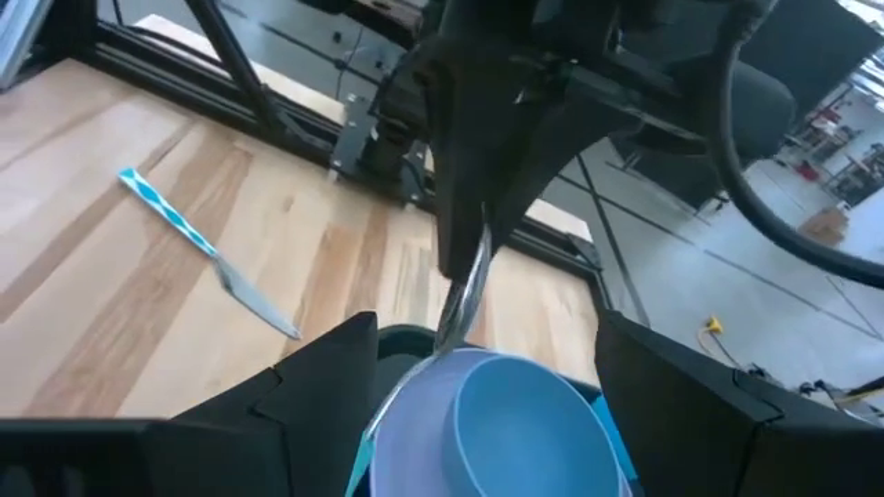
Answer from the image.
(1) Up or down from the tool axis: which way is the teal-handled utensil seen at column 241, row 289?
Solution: down
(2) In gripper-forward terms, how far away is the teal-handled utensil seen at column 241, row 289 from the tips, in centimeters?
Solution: 26.9
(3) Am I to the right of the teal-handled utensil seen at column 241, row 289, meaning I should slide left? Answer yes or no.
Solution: yes
